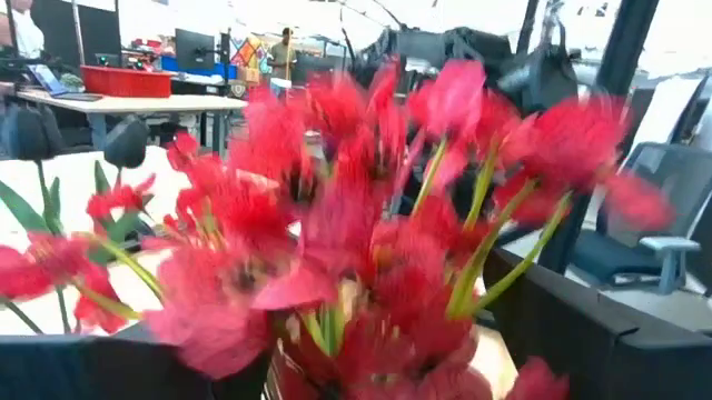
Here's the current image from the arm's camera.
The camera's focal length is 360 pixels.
Q1. depth from camera for the spot at pixel 47,210
A1. Close to 0.9 feet.

Q2. Where along the depth axis is the spot at pixel 183,91, counting from the camera?
A2. Approximately 11.7 feet.

Q3. Depth to the spot at pixel 72,118, please.
A3. About 9.2 feet from the camera.

